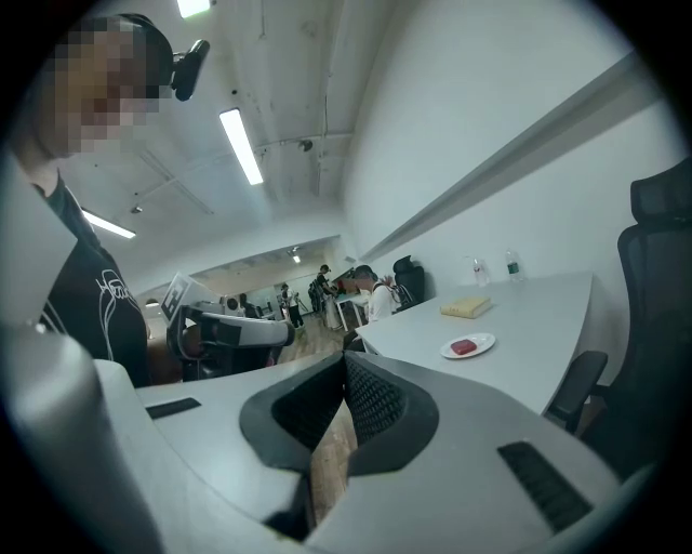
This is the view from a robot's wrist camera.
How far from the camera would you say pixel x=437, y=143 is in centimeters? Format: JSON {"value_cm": 86.8}
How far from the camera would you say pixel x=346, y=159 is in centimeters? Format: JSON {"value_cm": 238.4}
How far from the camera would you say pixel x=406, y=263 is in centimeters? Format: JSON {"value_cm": 170.6}
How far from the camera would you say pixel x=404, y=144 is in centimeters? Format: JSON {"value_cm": 115.7}
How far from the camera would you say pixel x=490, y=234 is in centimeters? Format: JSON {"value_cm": 87.2}
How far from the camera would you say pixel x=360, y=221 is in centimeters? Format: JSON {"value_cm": 262.7}
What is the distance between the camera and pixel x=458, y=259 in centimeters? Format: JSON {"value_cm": 120.0}
